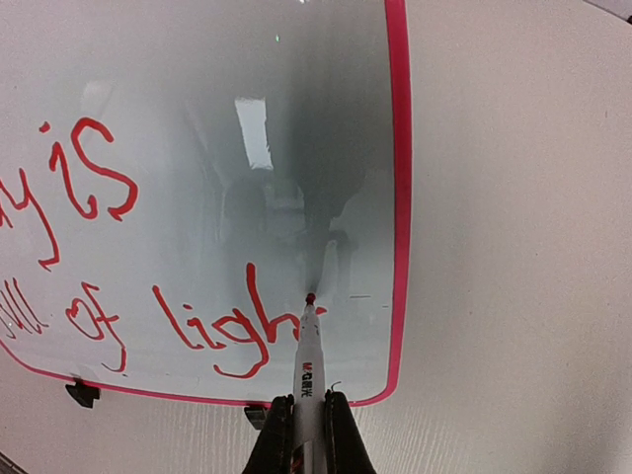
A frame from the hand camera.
[request] the camera and pixel [214, 41] less than 3.9 cm apart? Reply YES or NO.
[reply] NO
[request] Taking depth into account, what's the distance between pixel [270, 365] and pixel [195, 313]? I need it in centimeters.
[reply] 5.6 cm
[request] Who's farther from the camera here, pixel [195, 313] or pixel [215, 134]?
[reply] pixel [195, 313]
